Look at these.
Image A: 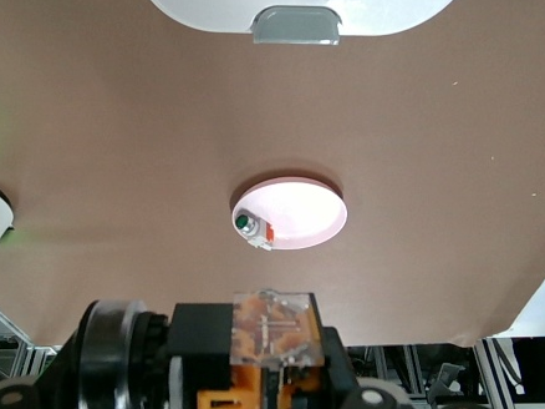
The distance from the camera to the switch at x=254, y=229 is 32 inches.
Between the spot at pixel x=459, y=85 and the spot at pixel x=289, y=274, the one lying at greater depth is the spot at pixel x=289, y=274.
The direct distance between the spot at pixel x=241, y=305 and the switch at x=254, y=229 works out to 26 inches.
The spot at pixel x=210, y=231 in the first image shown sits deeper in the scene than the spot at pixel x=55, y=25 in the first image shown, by 13 inches.
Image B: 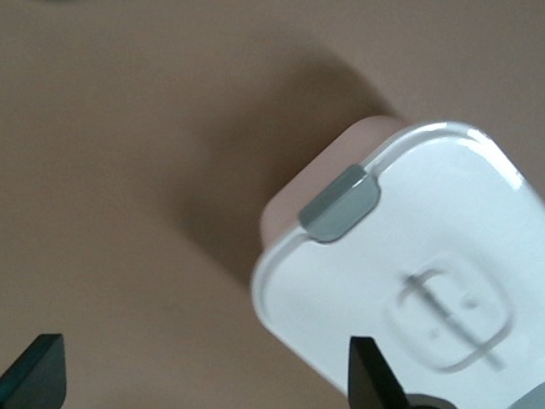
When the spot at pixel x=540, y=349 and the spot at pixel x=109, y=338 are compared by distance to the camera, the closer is the spot at pixel x=540, y=349.
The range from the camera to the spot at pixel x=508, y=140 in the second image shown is 22 inches.
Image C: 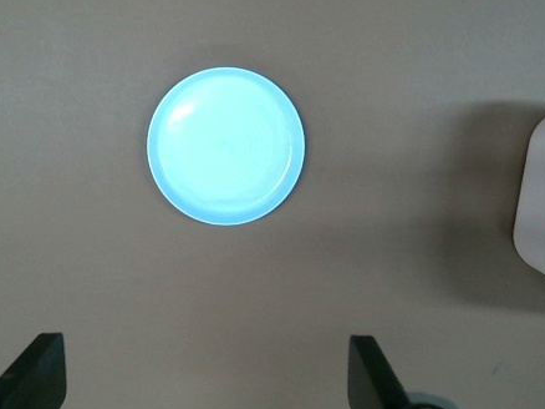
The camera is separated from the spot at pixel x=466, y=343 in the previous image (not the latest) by 18 inches.
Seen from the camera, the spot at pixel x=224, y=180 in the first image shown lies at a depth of 29 inches.
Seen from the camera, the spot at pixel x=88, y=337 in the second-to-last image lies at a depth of 23 inches.
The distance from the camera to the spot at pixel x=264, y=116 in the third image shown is 23 inches.
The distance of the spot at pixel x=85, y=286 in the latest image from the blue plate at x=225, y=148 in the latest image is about 10 inches.
